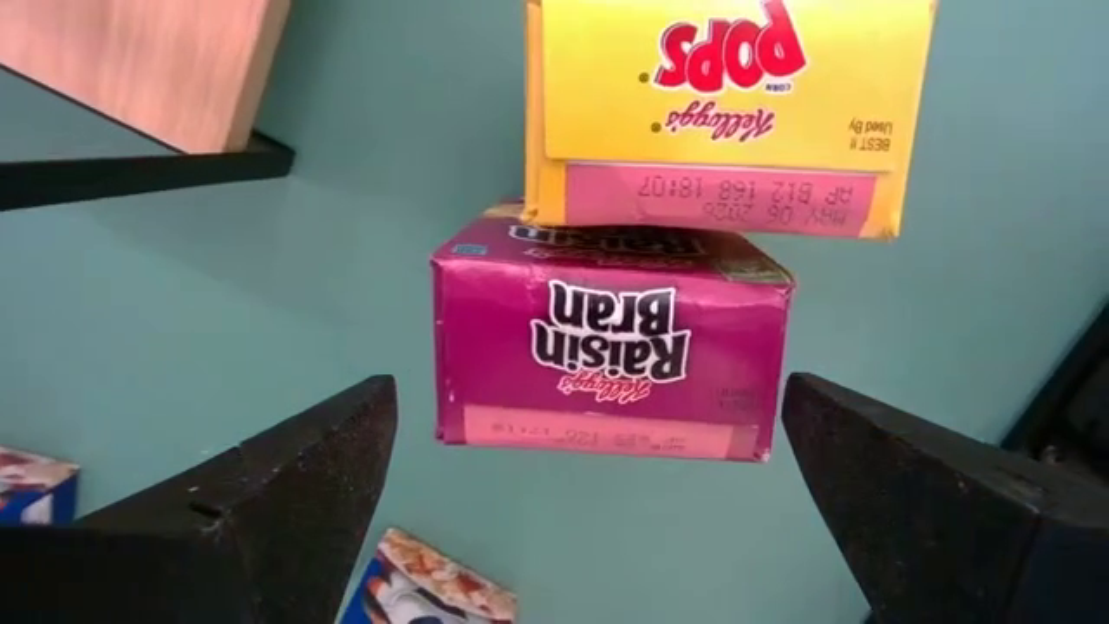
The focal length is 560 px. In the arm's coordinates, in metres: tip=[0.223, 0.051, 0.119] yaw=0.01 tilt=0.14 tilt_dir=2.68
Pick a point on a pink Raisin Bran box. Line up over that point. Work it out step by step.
Pink Raisin Bran box: at (610, 326)
Where the gripper would land: (607, 408)
Gap right in the picture ≈ 0.000 m
Gap up in the picture ≈ 0.019 m
Picture right, in the arm's axes = (cos(yaw), sin(yaw)) = (cos(0.01), sin(0.01)) = (1.000, 0.010)
Picture up, in the arm's axes = (-sin(yaw), cos(yaw)) = (-0.010, 1.000)
Move = gap right · picture right + gap up · picture up = 0.000 · (1.000, 0.010) + 0.019 · (-0.010, 1.000) = (0.000, 0.019) m
Goal = tip + move = (0.223, 0.051) + (0.000, 0.019) = (0.223, 0.070) m
Distance to move = √(0.000² + 0.019²) = 0.019 m
Already lined up (within 0.02 m)? 0.019 < 0.02, so yes
